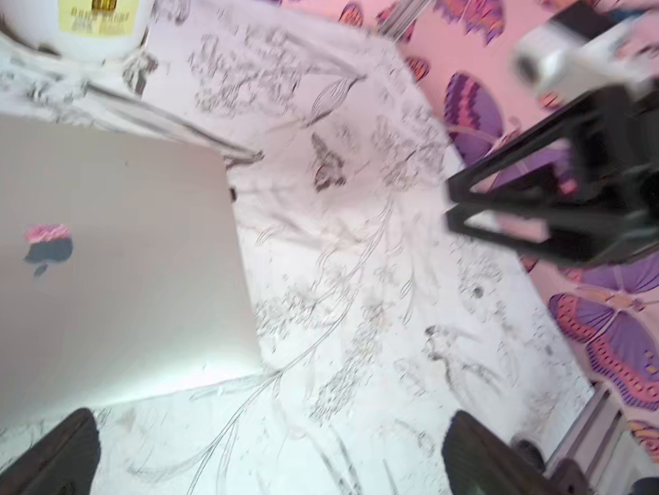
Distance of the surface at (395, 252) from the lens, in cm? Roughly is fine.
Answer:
50 centimetres
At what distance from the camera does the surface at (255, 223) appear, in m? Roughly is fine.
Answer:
0.37 metres
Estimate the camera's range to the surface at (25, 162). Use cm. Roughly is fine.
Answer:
24 centimetres
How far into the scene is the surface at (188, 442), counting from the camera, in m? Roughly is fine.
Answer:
0.25 metres
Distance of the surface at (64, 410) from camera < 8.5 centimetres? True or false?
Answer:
False
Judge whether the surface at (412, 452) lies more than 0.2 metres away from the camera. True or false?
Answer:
True
